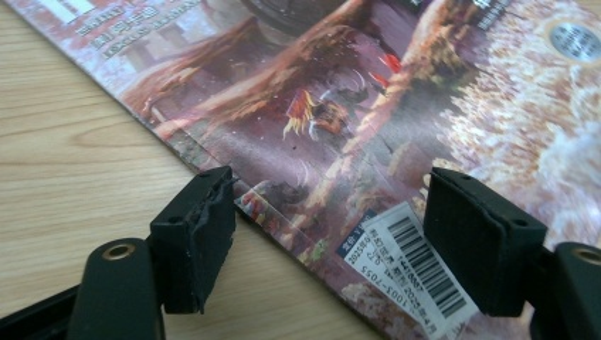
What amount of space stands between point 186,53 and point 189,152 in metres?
0.057

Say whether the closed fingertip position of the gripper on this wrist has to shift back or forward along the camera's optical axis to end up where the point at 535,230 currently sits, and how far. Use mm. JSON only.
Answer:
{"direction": "back", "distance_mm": 47}

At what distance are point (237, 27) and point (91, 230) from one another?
12.0 centimetres

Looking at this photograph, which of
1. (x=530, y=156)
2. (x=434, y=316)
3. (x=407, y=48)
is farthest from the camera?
(x=407, y=48)

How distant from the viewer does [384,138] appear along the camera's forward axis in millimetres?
141

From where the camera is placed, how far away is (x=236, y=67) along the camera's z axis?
157 mm

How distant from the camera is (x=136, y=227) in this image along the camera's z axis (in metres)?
0.127

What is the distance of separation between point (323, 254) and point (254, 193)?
0.039m

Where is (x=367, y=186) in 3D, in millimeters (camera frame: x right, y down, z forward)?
(28, 7, 126)

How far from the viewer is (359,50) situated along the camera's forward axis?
0.542ft

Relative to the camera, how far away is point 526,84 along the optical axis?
0.552 ft

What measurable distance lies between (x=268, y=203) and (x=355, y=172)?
0.127ft

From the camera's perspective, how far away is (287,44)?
0.163 metres

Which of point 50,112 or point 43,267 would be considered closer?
point 43,267

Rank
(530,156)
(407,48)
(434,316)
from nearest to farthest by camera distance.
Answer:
1. (434,316)
2. (530,156)
3. (407,48)

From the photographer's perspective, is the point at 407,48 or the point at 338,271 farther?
the point at 407,48

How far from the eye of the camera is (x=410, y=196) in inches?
5.02

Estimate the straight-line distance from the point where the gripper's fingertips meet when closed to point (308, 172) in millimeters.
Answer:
22

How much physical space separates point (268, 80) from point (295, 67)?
0.050ft

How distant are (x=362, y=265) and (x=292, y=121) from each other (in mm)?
72

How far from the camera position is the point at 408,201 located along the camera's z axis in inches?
4.91

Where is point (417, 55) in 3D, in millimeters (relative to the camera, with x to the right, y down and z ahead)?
(65, -63, 168)

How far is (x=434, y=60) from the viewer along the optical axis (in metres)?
0.168

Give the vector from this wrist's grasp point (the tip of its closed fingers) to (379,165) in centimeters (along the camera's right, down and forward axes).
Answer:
(2.4, -0.9, 2.0)

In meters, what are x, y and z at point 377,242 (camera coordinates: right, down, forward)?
(0.033, 0.031, 0.128)

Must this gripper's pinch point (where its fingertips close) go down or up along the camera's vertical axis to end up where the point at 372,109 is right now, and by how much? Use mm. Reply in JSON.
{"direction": "up", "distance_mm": 36}

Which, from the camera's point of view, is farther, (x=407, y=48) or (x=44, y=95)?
(x=407, y=48)
